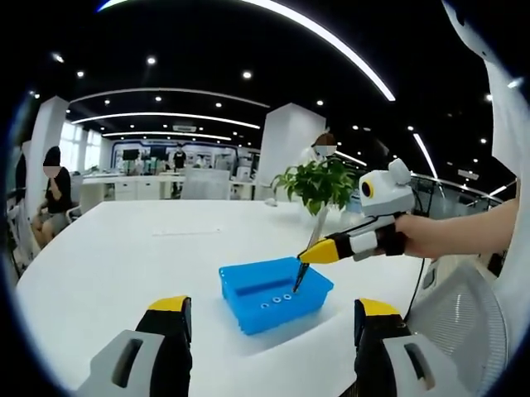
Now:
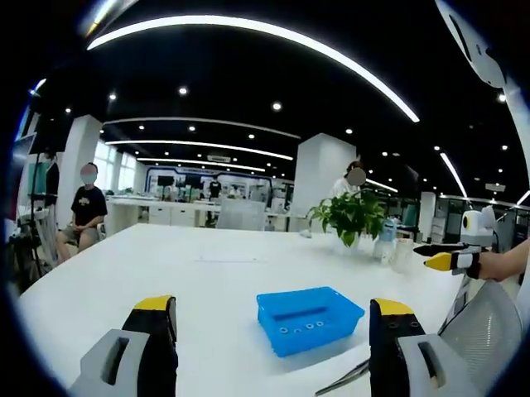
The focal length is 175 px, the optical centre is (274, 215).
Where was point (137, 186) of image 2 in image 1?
[102, 163]
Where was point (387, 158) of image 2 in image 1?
[357, 132]
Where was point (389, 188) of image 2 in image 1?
[358, 161]
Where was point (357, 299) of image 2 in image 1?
[325, 272]
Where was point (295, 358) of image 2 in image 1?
[264, 336]
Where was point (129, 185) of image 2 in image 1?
[95, 163]
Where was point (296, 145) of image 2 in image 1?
[264, 115]
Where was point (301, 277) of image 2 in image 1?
[266, 247]
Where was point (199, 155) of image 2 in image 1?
[164, 126]
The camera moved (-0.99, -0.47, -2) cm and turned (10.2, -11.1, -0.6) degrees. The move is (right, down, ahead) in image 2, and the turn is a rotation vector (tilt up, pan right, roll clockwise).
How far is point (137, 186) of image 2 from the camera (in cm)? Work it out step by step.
In image 1: (102, 163)
Lens distortion: too large to triangulate
Depth by eye ≈ 470.2 cm
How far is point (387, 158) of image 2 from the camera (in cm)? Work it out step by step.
In image 1: (357, 132)
Lens distortion: too large to triangulate
Depth by eye ≈ 358.9 cm
